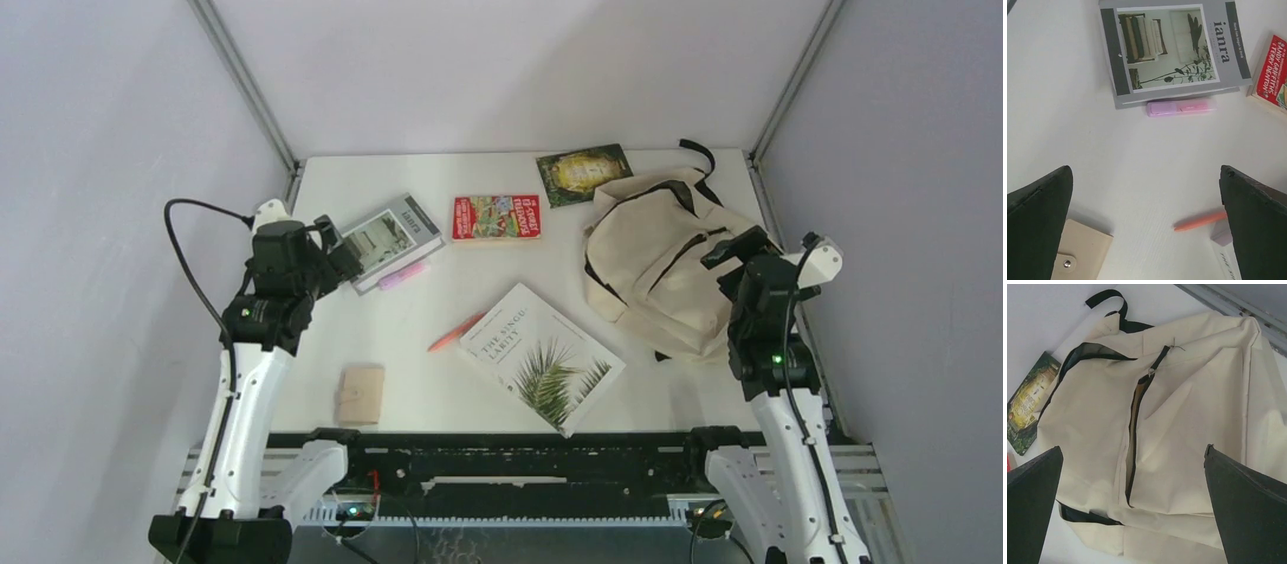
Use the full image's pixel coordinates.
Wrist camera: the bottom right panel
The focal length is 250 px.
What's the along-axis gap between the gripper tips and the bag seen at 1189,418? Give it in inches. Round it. About 6 in.
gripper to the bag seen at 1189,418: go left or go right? Right.
